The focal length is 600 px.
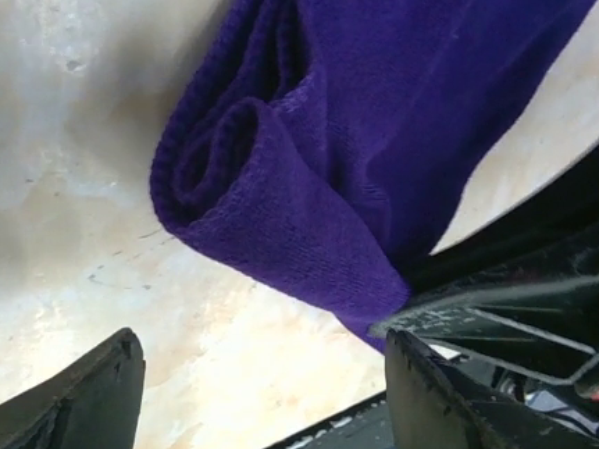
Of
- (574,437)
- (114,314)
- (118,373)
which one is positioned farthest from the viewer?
(114,314)

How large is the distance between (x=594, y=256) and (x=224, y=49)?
12.5cm

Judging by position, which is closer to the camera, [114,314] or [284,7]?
[284,7]

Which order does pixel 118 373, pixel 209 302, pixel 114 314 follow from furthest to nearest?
pixel 209 302
pixel 114 314
pixel 118 373

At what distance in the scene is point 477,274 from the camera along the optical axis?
20.7 centimetres

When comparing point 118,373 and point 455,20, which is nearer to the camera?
point 118,373

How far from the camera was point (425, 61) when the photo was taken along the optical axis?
19.8cm

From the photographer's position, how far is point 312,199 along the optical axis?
0.16m

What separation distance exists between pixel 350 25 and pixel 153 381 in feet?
0.45

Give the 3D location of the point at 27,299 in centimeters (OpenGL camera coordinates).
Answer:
(-7.6, -2.1, -16.0)

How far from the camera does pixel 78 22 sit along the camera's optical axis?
0.448ft

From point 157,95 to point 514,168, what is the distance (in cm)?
22.6

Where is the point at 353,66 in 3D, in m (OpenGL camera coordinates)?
(0.016, 0.046, -0.182)

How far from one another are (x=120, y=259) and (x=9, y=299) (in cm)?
3.3

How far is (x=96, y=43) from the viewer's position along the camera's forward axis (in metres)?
0.14

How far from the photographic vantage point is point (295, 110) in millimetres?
158

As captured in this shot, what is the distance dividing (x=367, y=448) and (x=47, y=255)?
0.29 m

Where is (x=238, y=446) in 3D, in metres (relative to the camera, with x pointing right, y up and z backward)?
(-0.029, -0.105, -0.276)

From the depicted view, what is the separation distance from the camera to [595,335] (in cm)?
20.8

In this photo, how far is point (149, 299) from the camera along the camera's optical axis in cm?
19.2

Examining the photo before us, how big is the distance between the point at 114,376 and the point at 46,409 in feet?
0.09

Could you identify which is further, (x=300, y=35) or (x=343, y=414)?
(x=343, y=414)

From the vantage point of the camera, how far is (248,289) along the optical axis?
22.4 centimetres
